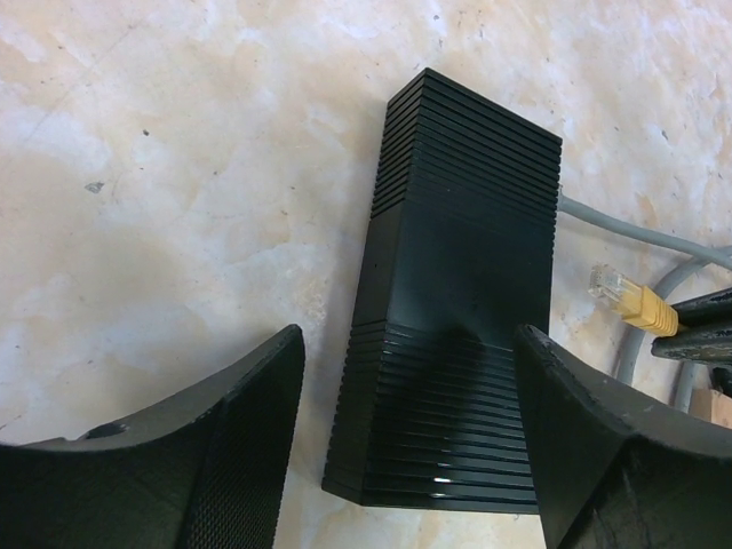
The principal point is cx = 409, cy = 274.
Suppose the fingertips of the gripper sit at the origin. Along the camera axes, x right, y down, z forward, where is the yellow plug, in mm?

(87, -6, 33)

